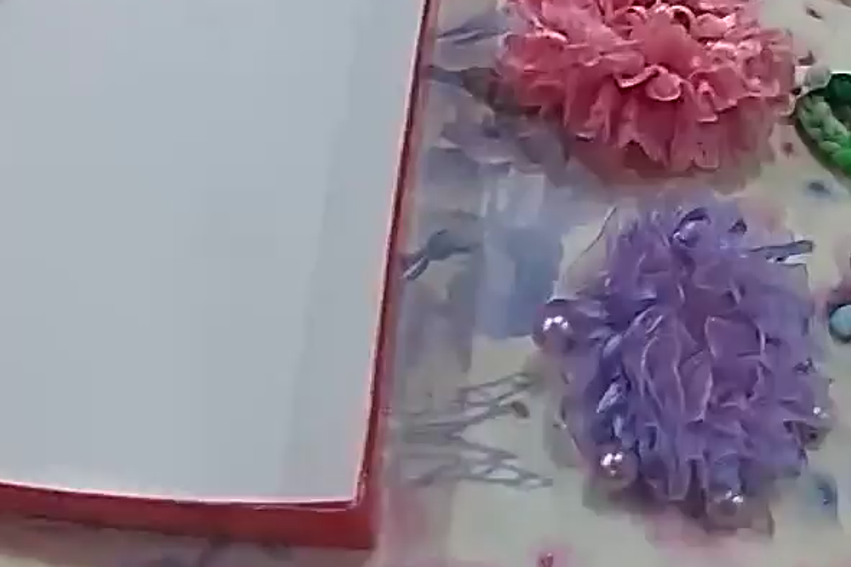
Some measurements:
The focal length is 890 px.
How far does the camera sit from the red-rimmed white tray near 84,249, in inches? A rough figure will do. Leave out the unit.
10
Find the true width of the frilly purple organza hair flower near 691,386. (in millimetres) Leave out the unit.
63
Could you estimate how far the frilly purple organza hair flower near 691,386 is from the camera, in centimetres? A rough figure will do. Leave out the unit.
20
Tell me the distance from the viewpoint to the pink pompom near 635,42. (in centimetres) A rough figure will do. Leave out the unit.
25
